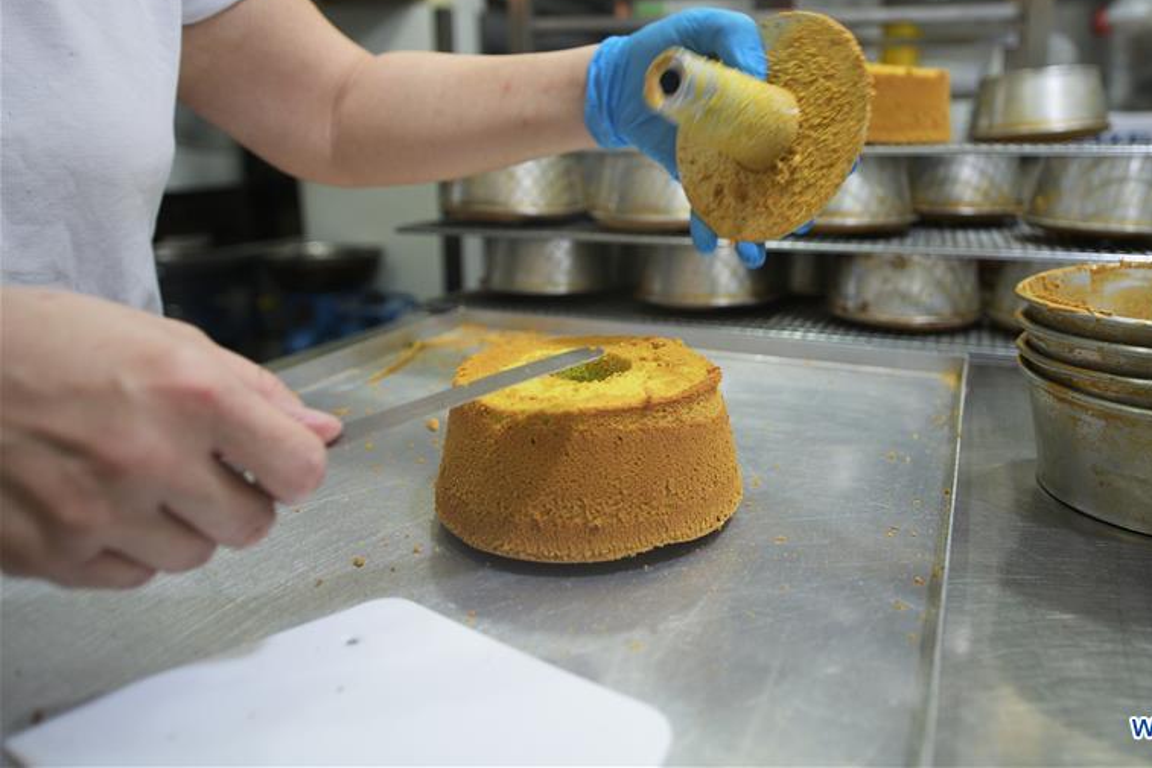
The estimated depth of the knife @ <463, 393> from the camera is 53.8 cm.
Seen from the camera, of the point at <524, 478> and the blue latex glove @ <649, 126> the further one is the blue latex glove @ <649, 126>.
The distance between the camera and the golden cake crust @ <591, 455> comes out to 58.3 cm.
The blue latex glove @ <649, 126> and the knife @ <463, 393> are 28.6 cm apart.
The camera sees the point at <655, 502> at a depth of 59.4 cm.
Between the golden cake crust @ <591, 455> and the point at <1107, 422>, the distance is 30.4 cm.
The distance separating the point at <524, 478> and the point at <655, 502> is roughly 7.7 cm.
In camera coordinates, the point at <1107, 422> has a depth of 60.0 cm.
